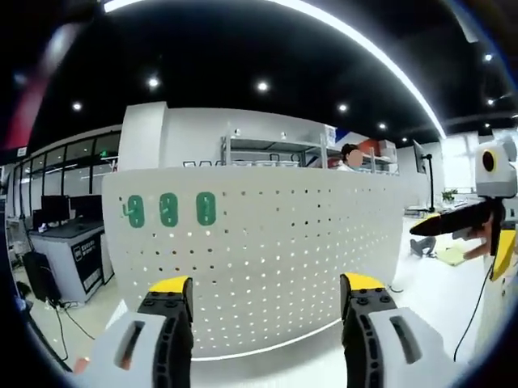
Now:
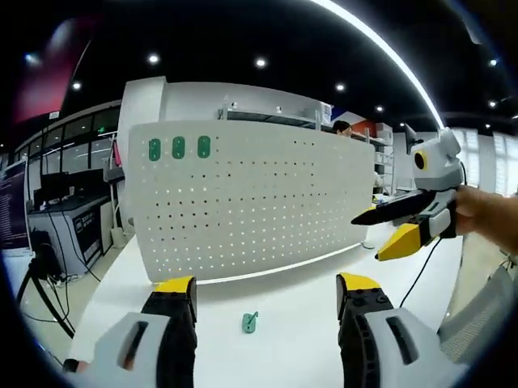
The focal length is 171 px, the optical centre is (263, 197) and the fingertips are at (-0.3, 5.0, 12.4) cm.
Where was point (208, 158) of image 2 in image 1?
[213, 225]
